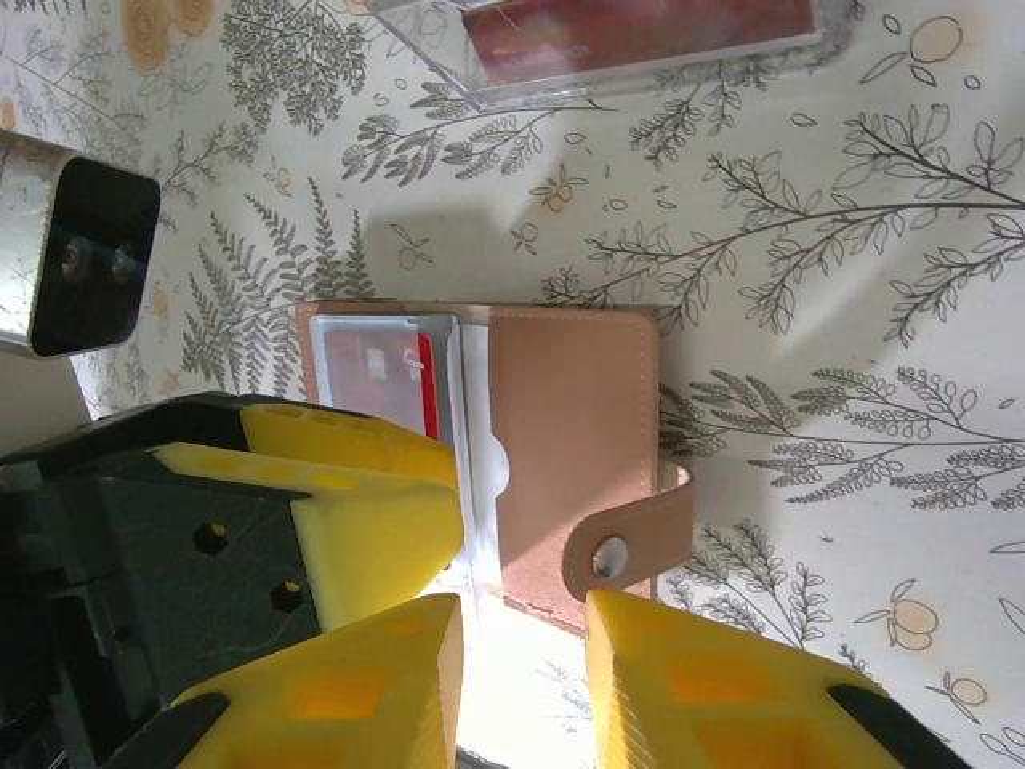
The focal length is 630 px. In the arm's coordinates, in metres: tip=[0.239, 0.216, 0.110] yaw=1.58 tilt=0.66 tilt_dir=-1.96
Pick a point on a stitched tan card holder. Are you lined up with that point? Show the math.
Stitched tan card holder: pixel (588, 519)
Where the gripper would land if lowered vertically: (729, 453)
Gap right in the picture ≈ -0.013 m
Gap up in the picture ≈ -0.003 m
Picture right, in the arm's axes = (cos(yaw), sin(yaw)) = (cos(1.58), sin(1.58)) = (-0.009, 1.000)
Picture up, in the arm's axes = (-sin(yaw), cos(yaw)) = (-1.000, -0.009)
Move = gap right × picture right + gap up × picture up = -0.013 × (-0.009, 1.000) + (-0.003) × (-1.000, -0.009) = (0.003, -0.013) m
Goal = tip + move = (0.239, 0.216) + (0.003, -0.013) = (0.242, 0.203) m
Distance to move = √(0.003² + (-0.013)²) = 0.013 m
Lined up (within 0.02 m)? 0.013 < 0.02, so yes
